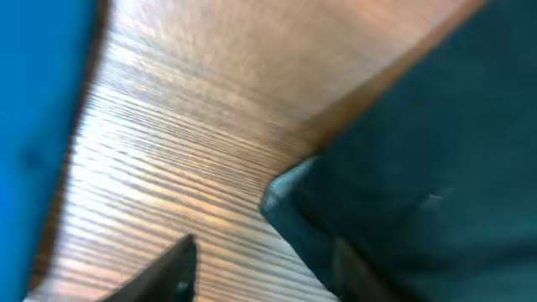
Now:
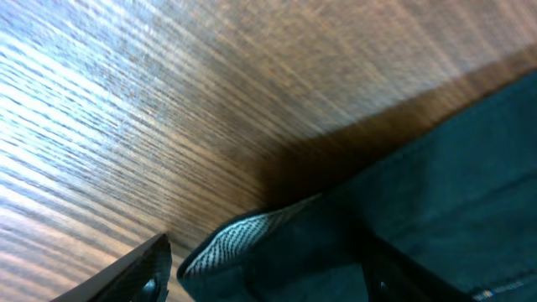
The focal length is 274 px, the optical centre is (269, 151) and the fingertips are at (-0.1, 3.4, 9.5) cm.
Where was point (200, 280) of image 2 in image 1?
[273, 213]
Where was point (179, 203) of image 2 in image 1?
[245, 175]
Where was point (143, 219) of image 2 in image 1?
[224, 189]
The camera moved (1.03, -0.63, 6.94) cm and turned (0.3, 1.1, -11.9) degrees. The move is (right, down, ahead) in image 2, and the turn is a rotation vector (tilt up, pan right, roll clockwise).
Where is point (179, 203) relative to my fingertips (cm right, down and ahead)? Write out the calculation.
In image 1: (245, 175)
Lens distortion: small
Corrected for the turn = (245, 175) rotated by (-0.3, -1.1, 11.9) degrees = (235, 170)
Parallax in x = 235 - 179 = 56 px
Pixels from centre = 235 - 269 = -34 px
Depth = (focal length × move right - pixels from centre × move ahead) / parallax = (274 × 1.03 - (-34) × 6.94) / 56 = (282.22 - (-235.96)) / 56 = 518.18 / 56 = 9.3 cm
Right of the camera = (x - centre x) × depth / focal length = (179 - 269) × 9.3 / 274 = -3.1 cm
Down from the camera = (y - centre y) × depth / focal length = (203 - 151) × 9.3 / 274 = 1.8 cm
From the fingertips = (right, down, depth) - fingertips = (-3.1, 1.8, 9.3) - (-0.1, 3.4, 9.5) = (-3.0, -1.6, -0.2) cm
Between the fingers? maybe
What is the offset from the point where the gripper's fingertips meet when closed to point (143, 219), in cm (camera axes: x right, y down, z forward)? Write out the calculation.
In image 1: (224, 189)
Lens distortion: small
Corrected for the turn = (224, 189) rotated by (-0.3, -1.1, 11.9) degrees = (212, 180)
Parallax in x = 212 - 143 = 69 px
Pixels from centre = 212 - 269 = -57 px
Depth = (focal length × move right - pixels from centre × move ahead) / parallax = (274 × 1.03 - (-57) × 6.94) / 69 = (282.22 - (-395.58)) / 69 = 677.8 / 69 = 9.8 cm
Right of the camera = (x - centre x) × depth / focal length = (143 - 269) × 9.8 / 274 = -4.5 cm
Down from the camera = (y - centre y) × depth / focal length = (219 - 151) × 9.8 / 274 = 2.4 cm
From the fingertips = (right, down, depth) - fingertips = (-4.5, 2.4, 9.8) - (-0.1, 3.4, 9.5) = (-4.4, -1.0, 0.3) cm
Between the fingers? maybe
